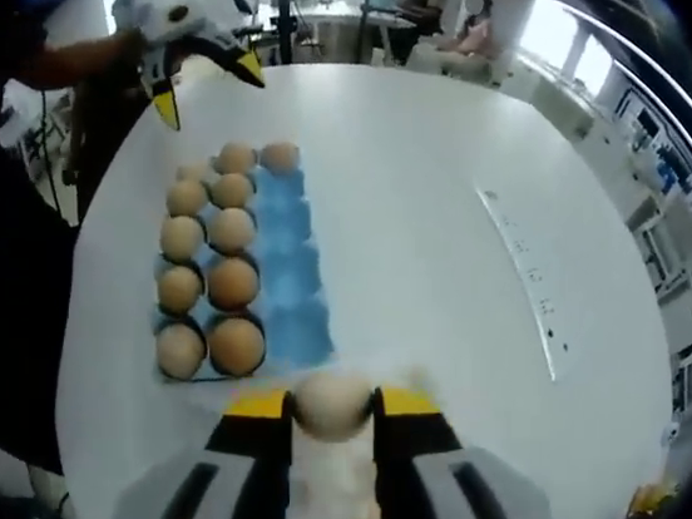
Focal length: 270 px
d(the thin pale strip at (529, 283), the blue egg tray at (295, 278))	0.263 meters
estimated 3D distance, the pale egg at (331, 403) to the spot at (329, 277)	0.142 meters
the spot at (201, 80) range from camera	0.466 meters
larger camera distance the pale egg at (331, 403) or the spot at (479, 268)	the spot at (479, 268)
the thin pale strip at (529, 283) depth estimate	0.257 meters
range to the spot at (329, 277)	0.233 meters
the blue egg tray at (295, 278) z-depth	0.207 meters
